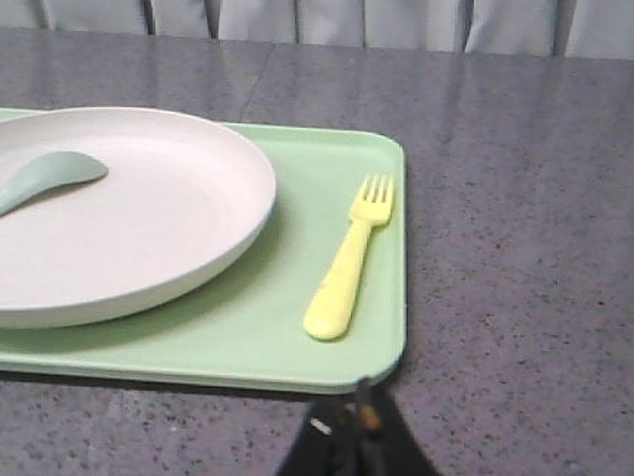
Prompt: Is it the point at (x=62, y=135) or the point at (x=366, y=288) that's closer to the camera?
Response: the point at (x=366, y=288)

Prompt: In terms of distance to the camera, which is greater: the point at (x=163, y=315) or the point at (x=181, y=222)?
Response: the point at (x=181, y=222)

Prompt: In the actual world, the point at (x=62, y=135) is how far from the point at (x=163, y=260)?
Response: 0.152 m

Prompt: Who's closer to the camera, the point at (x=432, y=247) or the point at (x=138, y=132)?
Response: the point at (x=432, y=247)

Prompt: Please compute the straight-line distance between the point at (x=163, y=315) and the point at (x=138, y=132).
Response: 0.185 m

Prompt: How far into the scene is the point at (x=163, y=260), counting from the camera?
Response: 0.401 m

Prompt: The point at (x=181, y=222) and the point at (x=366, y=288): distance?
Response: 0.125 m

